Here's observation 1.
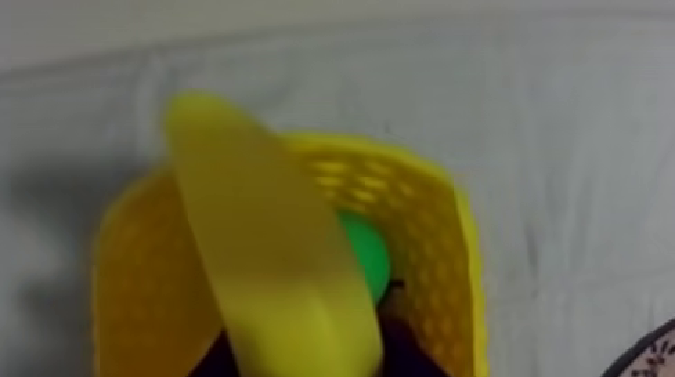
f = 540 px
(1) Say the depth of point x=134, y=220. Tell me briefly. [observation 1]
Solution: Maybe 26.9 centimetres.
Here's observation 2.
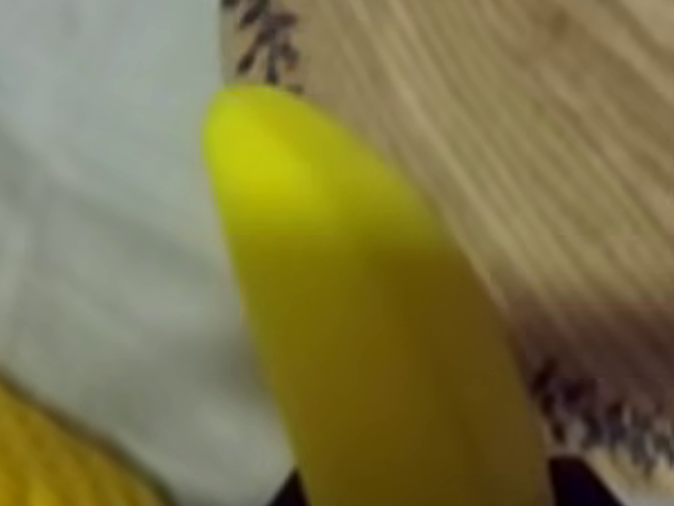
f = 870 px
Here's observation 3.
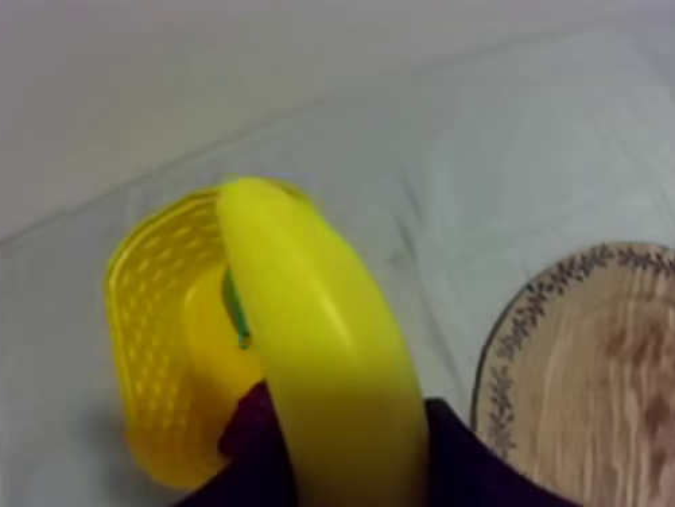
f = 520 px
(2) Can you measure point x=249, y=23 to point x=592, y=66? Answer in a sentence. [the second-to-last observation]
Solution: It's about 12.2 centimetres.
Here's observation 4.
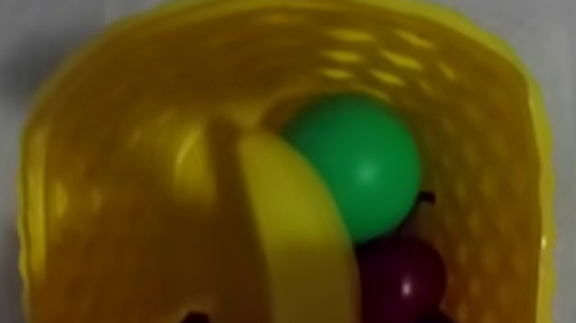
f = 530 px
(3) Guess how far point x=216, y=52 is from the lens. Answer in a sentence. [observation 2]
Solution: I'd estimate 32.0 centimetres.
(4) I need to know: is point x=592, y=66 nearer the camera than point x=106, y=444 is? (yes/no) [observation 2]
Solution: yes
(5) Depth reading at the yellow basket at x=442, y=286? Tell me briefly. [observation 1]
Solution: Looks like 27.8 centimetres.
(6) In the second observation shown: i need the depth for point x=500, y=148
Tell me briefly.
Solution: Roughly 28.4 centimetres from the viewpoint.
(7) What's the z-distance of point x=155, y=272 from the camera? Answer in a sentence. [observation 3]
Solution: Its depth is about 44.3 centimetres.
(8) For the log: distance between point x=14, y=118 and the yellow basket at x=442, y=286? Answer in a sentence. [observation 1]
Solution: I'd say 36.8 centimetres.
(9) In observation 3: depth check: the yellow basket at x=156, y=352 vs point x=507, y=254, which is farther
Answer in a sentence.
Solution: The more distant is point x=507, y=254.
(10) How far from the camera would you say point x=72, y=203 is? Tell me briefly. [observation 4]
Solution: About 20.4 centimetres from the camera.
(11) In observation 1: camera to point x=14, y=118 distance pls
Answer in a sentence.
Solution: The camera is 39.5 centimetres from point x=14, y=118.
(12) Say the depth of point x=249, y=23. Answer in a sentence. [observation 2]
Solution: Point x=249, y=23 sits about 30.6 centimetres away.
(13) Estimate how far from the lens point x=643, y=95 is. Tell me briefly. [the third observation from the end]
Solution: Depth: 26.7 centimetres.
